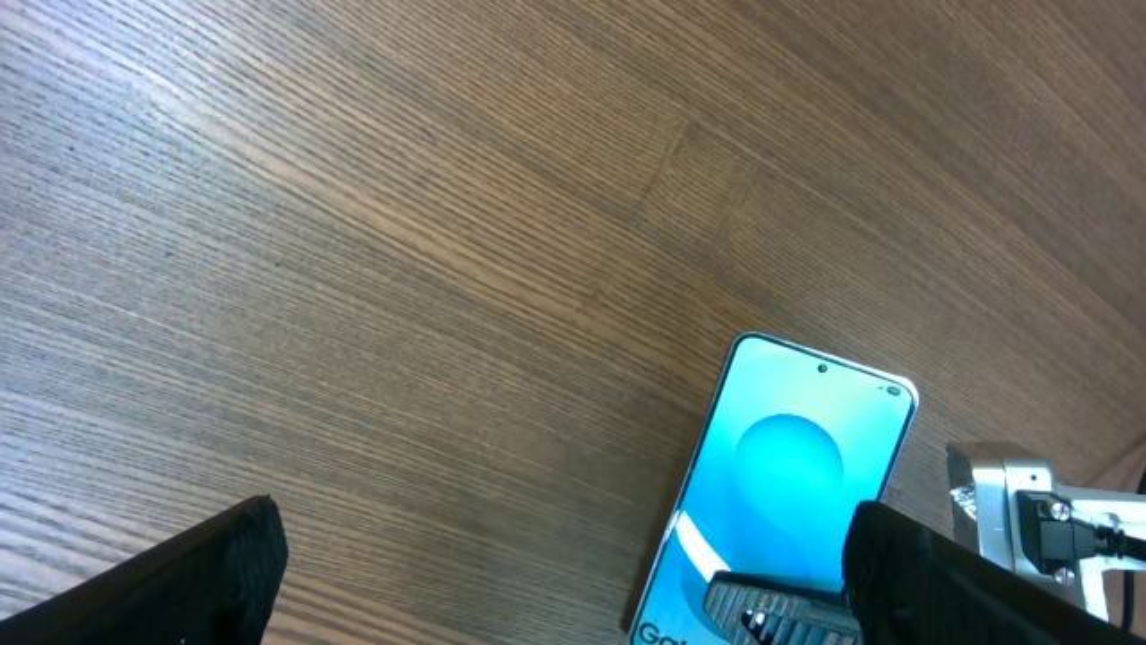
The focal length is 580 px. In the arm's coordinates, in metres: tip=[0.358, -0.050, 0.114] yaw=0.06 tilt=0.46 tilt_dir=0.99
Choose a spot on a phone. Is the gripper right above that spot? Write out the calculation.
Phone: pixel (810, 412)
Where the gripper would land: (472, 381)
Gap right in the image ≈ 0.142 m
Gap up in the image ≈ -0.018 m
Image right, in the arm's axes = (cos(yaw), sin(yaw)) = (cos(0.06), sin(0.06)) = (0.998, 0.060)
Image up, in the arm's axes = (-sin(yaw), cos(yaw)) = (-0.060, 0.998)
Move = gap right · image right + gap up · image up = 0.142 · (0.998, 0.060) + (-0.018) · (-0.060, 0.998) = (0.143, -0.009) m
New position = tip + move = (0.358, -0.050) + (0.143, -0.009) = (0.501, -0.059) m
Distance to move = √(0.143² + (-0.009)²) = 0.143 m
Lined up (within 0.02 m)? 0.143 ≥ 0.02, so no
